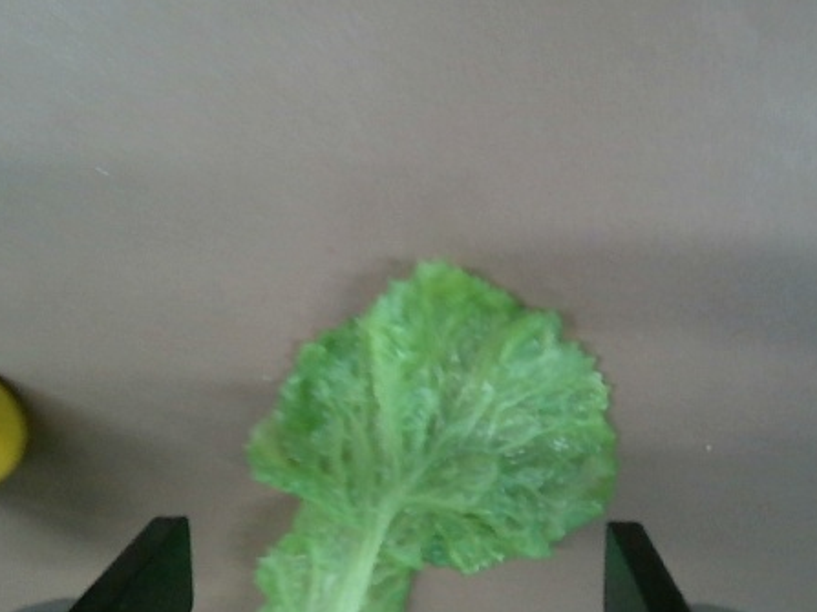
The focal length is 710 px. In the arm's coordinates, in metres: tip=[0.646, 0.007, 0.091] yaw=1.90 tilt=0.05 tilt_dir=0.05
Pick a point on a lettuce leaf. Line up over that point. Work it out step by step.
Lettuce leaf: at (435, 432)
Where the gripper would land: (418, 425)
Offset right in the image: about 0.005 m
Offset up in the image: about -0.003 m
Image right, in the arm's axes = (cos(yaw), sin(yaw)) = (cos(1.90), sin(1.90)) = (-0.323, 0.946)
Image up, in the arm's axes = (-sin(yaw), cos(yaw)) = (-0.946, -0.323)
Move = offset right * image right + offset up * image up = 0.005 * (-0.323, 0.946) + (-0.003) * (-0.946, -0.323) = (0.001, 0.006) m
Goal = tip + move = (0.646, 0.007) + (0.001, 0.006) = (0.647, 0.013) m
Distance to move = sqrt(0.001^2 + 0.006^2) = 0.006 m
Lined up already (within 0.02 m)? 0.006 < 0.02, so yes
